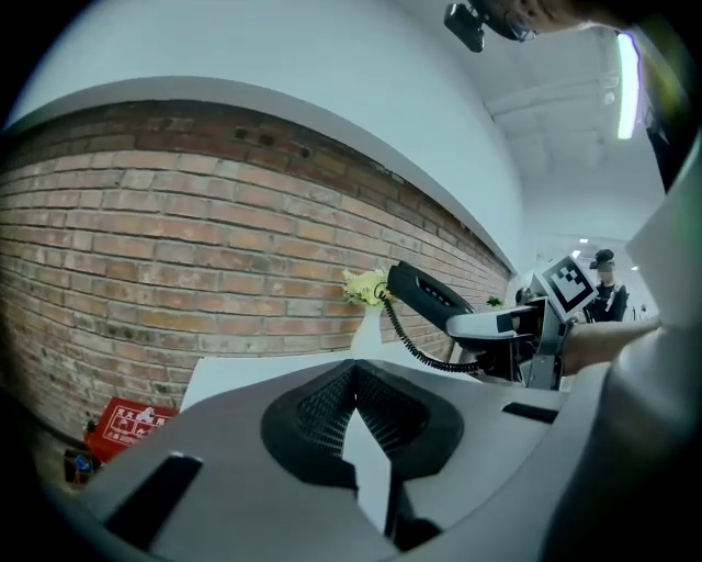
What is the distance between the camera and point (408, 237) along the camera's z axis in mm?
666

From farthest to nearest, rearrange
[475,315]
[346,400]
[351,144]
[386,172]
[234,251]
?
[386,172]
[351,144]
[234,251]
[475,315]
[346,400]

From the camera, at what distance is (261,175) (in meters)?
0.362

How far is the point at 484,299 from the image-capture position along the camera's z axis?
1.354m

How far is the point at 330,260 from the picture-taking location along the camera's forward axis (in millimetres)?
503

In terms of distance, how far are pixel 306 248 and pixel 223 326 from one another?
314mm

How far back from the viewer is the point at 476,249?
42.53 inches

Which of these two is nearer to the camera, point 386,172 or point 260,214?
point 260,214

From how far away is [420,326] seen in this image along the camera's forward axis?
2.634ft

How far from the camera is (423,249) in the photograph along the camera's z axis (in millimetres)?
728

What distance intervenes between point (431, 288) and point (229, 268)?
0.447 m

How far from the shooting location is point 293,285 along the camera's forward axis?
454mm

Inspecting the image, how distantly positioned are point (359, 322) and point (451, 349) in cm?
94.2

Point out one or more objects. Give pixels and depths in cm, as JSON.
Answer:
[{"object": "telephone handset", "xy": [431, 294], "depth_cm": 22.6}]

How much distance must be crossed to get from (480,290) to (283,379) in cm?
167.2

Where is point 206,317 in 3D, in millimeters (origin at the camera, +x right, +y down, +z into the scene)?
(-375, 96, 342)

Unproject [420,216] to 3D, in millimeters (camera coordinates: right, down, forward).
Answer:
(309, -288, 688)
